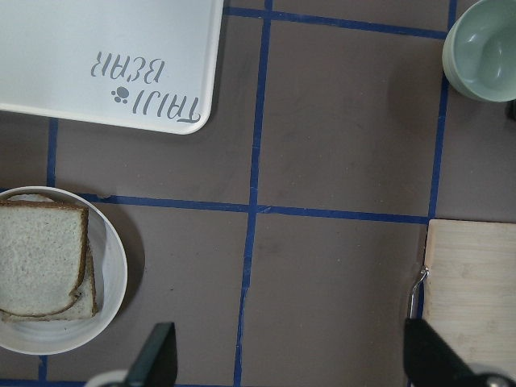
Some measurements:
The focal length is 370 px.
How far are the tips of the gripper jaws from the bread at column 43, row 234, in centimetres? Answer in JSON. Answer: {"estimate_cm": 36.0}
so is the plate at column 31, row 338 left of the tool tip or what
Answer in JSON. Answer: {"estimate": true}
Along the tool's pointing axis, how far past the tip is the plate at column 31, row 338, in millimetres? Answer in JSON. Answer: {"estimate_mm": 281}
